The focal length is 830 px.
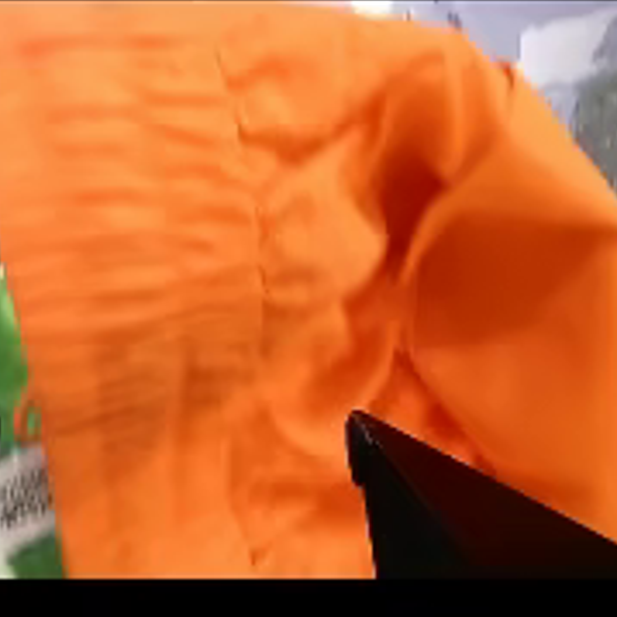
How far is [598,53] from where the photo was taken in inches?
14.11

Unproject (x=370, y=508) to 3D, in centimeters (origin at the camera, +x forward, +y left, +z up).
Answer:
(15.4, -1.2, -3.7)

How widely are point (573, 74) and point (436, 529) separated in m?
0.279

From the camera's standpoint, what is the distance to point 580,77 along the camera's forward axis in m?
0.354

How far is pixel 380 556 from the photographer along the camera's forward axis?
150mm

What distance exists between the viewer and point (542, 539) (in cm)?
11.1

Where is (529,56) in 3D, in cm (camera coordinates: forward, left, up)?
(33.7, -9.0, 10.3)

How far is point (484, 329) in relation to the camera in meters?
0.280

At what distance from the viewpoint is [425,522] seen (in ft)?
0.423

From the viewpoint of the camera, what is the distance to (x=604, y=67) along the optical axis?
14.25 inches

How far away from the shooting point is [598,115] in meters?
0.363

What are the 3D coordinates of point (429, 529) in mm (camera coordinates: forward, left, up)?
(127, -18, -34)

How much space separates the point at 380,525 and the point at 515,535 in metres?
0.041

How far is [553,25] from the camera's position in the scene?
34.2 centimetres
